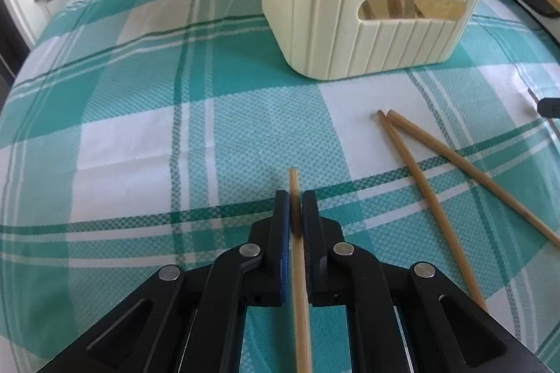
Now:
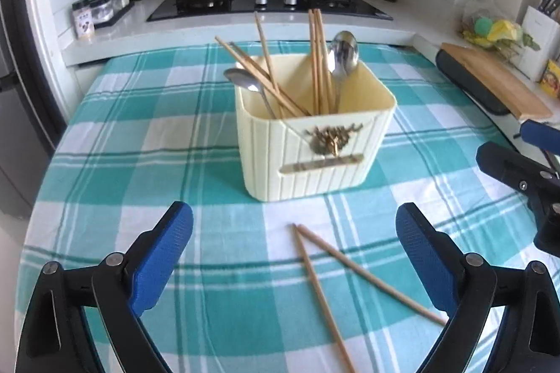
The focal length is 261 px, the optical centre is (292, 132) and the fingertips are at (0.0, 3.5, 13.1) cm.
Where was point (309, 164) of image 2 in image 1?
[405, 3]
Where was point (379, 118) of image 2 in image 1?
out of view
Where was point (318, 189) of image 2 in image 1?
[402, 60]
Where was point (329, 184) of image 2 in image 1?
[417, 52]
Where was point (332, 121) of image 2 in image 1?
out of view
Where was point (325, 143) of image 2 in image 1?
out of view
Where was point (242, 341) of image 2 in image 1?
[328, 349]
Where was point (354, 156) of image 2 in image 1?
[456, 5]
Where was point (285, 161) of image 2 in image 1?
out of view
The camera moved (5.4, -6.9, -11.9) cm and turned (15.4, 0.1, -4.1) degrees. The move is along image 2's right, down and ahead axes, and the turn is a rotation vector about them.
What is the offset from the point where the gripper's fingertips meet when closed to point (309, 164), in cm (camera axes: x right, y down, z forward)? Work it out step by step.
In image 1: (405, 3)
Lens distortion: too large to triangulate
Depth: about 27.1 cm
Right of the camera = (x - centre x) * depth / focal length = (309 - 292) * 27.1 / 261 = 1.8 cm
Down from the camera = (y - centre y) * depth / focal length = (164 - 132) * 27.1 / 261 = 3.3 cm
Offset = (right, down, depth) - fingertips = (1.8, 3.3, 27.1) - (0.0, 3.5, 13.1) = (1.8, -0.2, 14.0) cm
Between the fingers? no
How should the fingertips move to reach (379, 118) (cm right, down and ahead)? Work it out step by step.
In image 1: out of view, so can't triangulate
Depth: about 24.9 cm
Right of the camera: about 8.6 cm
Down from the camera: about -1.4 cm
Offset = (right, down, depth) - fingertips = (8.6, -1.4, 24.9) - (0.0, 3.5, 13.1) = (8.6, -4.9, 11.8) cm
Between the fingers? no
